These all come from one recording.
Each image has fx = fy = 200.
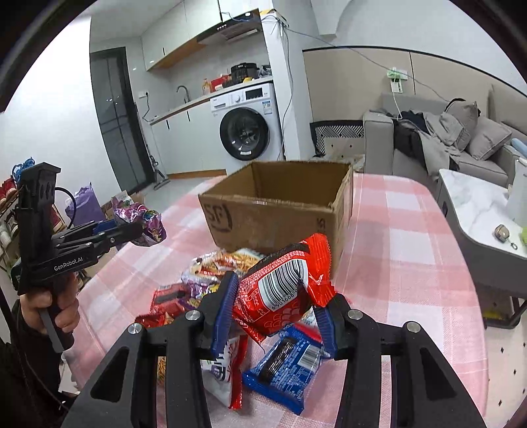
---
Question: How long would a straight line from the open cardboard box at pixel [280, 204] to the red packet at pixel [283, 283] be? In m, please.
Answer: 0.159 m.

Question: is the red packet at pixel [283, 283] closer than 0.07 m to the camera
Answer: No.

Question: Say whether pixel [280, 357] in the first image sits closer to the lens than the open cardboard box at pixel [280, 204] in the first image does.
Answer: Yes.

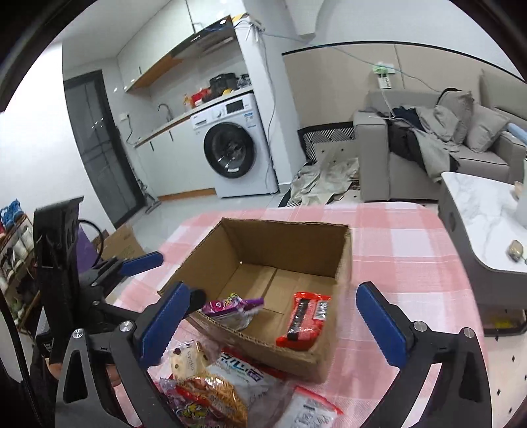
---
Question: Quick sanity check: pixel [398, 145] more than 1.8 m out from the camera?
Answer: No.

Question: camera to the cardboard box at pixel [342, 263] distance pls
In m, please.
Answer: 0.204 m.

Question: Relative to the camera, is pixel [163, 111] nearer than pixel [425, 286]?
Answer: No.

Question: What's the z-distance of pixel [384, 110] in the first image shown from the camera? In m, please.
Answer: 1.727 m.

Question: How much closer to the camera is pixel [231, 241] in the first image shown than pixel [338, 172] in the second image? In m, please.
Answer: 1.924 m.

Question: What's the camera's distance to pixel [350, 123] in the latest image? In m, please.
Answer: 2.055 m.

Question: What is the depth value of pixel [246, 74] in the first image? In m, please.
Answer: 1.966 m.

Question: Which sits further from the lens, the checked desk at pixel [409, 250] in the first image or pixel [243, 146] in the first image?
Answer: Pixel [243, 146] in the first image.

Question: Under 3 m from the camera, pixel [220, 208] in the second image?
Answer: Yes.

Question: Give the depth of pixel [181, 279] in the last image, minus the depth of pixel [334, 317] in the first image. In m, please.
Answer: 0.204 m.

